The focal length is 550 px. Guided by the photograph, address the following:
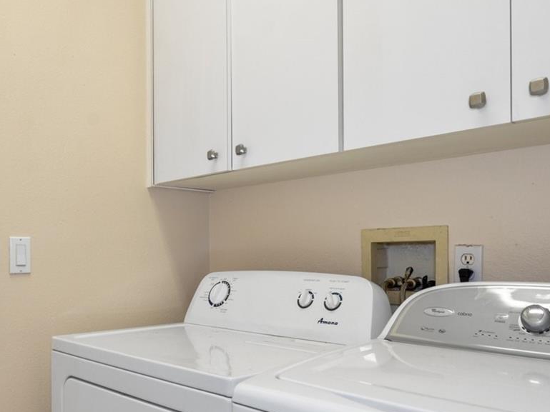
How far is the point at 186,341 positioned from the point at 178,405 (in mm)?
390

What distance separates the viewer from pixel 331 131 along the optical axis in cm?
148

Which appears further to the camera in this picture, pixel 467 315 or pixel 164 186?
pixel 164 186

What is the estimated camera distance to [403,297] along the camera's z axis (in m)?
1.70

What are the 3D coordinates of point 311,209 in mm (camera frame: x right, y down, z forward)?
(113, 18, 1930)

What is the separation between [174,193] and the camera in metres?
2.10

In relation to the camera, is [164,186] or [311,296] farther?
[164,186]

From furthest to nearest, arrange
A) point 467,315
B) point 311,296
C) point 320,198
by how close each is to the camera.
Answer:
point 320,198 → point 311,296 → point 467,315

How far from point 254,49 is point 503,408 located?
1.16m

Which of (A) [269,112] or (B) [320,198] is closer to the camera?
(A) [269,112]

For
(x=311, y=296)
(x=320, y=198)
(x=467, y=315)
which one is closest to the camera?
(x=467, y=315)

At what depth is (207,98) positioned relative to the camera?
177 cm

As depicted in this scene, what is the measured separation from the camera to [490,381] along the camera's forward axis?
1.00 meters

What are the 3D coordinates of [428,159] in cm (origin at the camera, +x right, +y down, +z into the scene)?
(41, -12, 167)

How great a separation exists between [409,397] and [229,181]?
3.98 feet

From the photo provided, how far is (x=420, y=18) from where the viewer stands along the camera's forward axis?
135cm

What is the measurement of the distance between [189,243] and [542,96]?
1.32m

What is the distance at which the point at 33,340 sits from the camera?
1605 millimetres

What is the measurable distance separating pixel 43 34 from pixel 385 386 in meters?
1.48

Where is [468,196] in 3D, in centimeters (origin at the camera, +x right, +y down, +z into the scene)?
(51, -2, 162)

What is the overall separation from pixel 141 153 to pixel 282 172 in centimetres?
56

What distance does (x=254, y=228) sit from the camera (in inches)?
82.2

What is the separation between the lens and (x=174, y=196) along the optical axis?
210 cm
